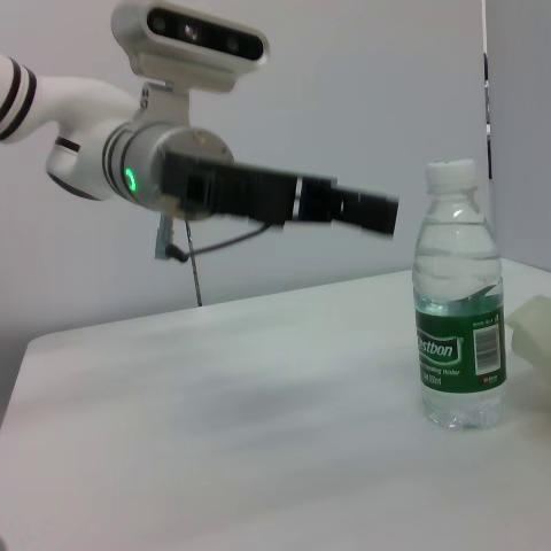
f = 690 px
### If the bottle @ (x=457, y=266) were pushed directly away from the centre of the photo, which way would it move in the image, right or left?
right

### Which half of the photo, left or right, would you crop off to keep the bottle @ (x=457, y=266)?
left

